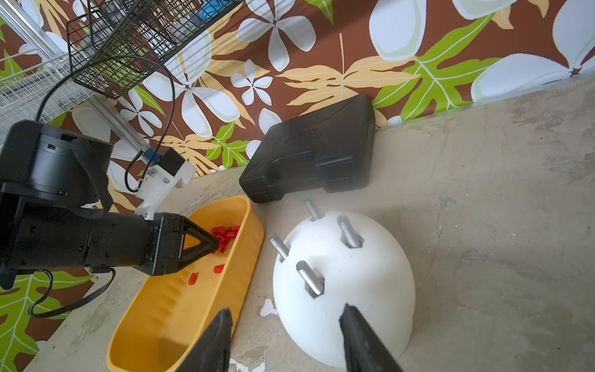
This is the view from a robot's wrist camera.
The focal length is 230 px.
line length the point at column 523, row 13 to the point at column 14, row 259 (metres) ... 0.62
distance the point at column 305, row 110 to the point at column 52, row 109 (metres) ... 0.53
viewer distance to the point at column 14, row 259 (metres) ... 0.18
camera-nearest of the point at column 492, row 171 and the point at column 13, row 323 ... point at column 492, row 171
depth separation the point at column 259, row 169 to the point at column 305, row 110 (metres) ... 0.09
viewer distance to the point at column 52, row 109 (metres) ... 0.46
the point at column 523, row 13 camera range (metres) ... 0.33
